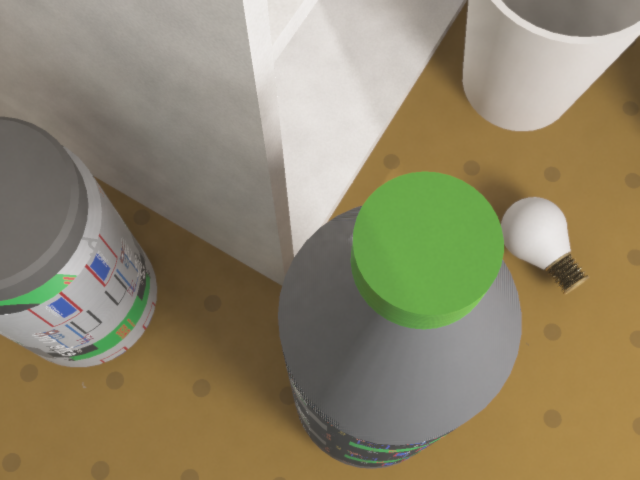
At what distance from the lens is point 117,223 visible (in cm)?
30.2

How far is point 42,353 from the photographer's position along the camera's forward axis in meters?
0.333

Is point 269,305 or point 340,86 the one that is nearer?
point 269,305

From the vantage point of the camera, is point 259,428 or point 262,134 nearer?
point 262,134

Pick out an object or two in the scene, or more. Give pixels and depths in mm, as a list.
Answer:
- bottle [411, 282]: 162 mm

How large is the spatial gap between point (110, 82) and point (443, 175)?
131 mm

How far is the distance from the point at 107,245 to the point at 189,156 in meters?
0.042

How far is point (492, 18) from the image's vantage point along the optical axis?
32.1 cm

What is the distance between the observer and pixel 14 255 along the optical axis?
0.826 feet

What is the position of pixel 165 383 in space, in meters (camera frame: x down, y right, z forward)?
(0.063, -0.068, 0.363)

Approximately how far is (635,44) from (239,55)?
29.3 cm

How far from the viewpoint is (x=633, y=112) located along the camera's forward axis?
1.327 feet

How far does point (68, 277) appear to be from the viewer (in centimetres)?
26.9

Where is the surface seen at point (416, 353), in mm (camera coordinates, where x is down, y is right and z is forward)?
(26, 22, 188)

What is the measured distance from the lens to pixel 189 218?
0.362m

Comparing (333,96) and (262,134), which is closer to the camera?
(262,134)

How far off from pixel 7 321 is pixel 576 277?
230 mm

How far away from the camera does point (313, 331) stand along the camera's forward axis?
8.09 inches
